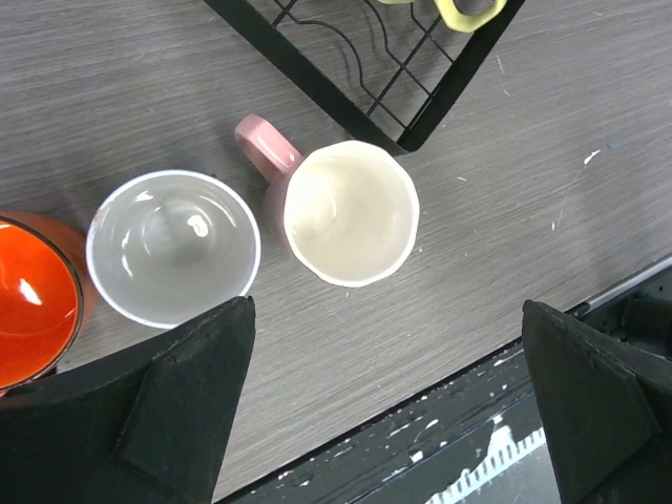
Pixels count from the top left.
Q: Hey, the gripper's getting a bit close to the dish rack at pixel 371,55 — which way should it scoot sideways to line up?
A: left
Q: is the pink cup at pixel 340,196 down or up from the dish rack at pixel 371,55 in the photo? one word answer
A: down
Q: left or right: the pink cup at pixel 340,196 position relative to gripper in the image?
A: left
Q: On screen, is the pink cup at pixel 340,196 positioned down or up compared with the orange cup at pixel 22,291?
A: up
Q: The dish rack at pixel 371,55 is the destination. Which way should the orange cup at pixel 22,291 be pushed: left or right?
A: right
